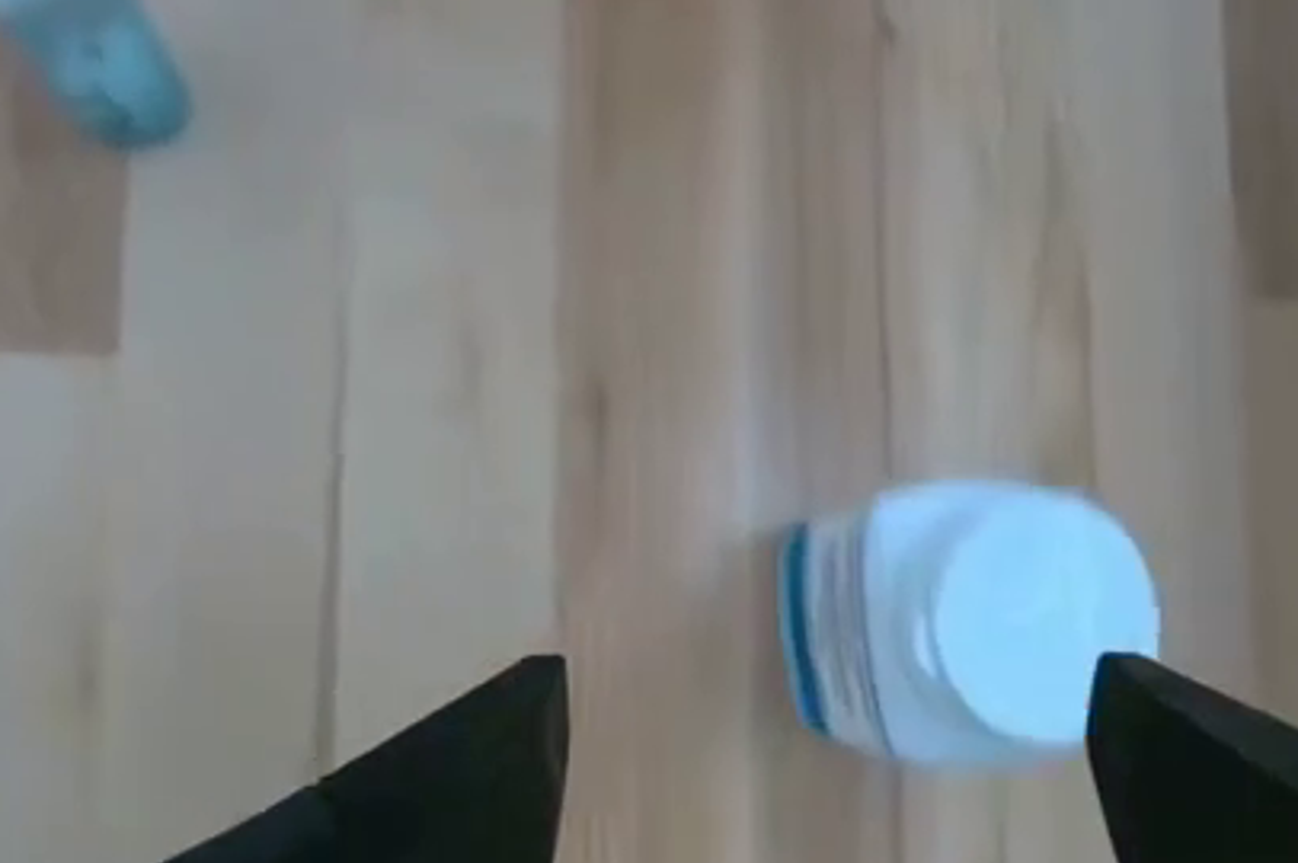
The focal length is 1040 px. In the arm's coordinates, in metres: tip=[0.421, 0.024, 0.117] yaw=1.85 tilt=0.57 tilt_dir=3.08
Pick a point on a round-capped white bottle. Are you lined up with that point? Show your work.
Round-capped white bottle: at (967, 621)
Where the gripper would land: (667, 704)
Error right in the picture ~ 0.031 m
Error up in the picture ~ 0.012 m
Picture right, in the arm's axes = (cos(yaw), sin(yaw)) = (cos(1.85), sin(1.85)) = (-0.276, 0.961)
Picture up, in the arm's axes = (-sin(yaw), cos(yaw)) = (-0.961, -0.276)
Move = error right * picture right + error up * picture up = 0.031 * (-0.276, 0.961) + 0.012 * (-0.961, -0.276) = (-0.020, 0.026) m
Target = tip + move = (0.421, 0.024) + (-0.020, 0.026) = (0.401, 0.050) m
Distance to move = sqrt((-0.020)**2 + 0.026**2) = 0.033 m
Lined up (within 0.02 m)? 0.033 >= 0.02, so no
